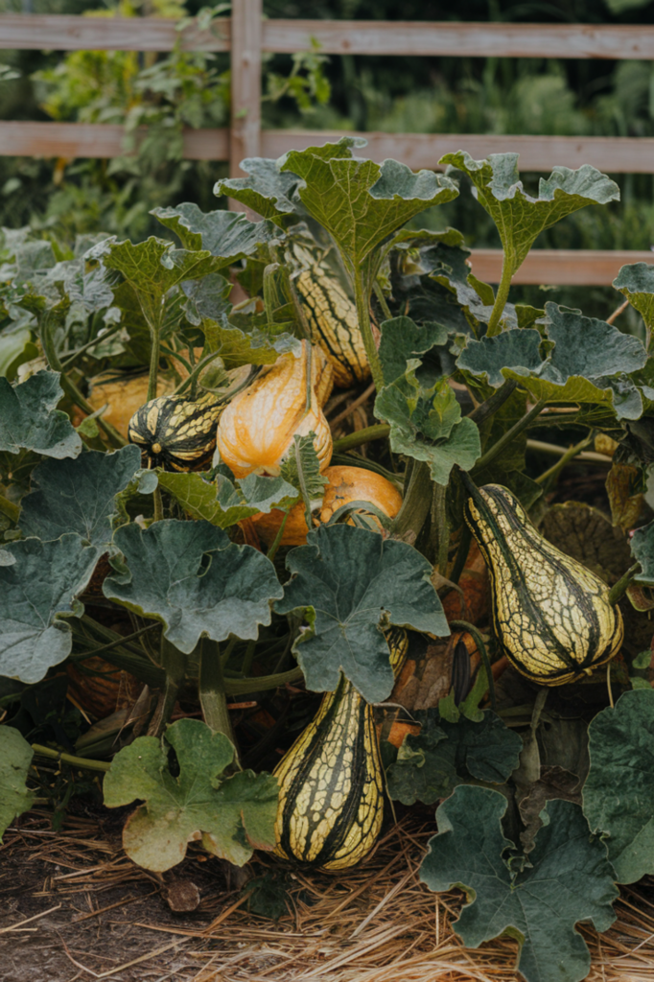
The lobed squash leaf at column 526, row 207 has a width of 0.2 m.
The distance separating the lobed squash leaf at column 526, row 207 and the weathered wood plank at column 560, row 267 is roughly 1.5 m.
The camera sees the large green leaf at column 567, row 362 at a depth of 1.5 m.
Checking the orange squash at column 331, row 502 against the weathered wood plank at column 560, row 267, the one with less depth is the orange squash.
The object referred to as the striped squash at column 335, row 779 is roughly 0.3 m long.
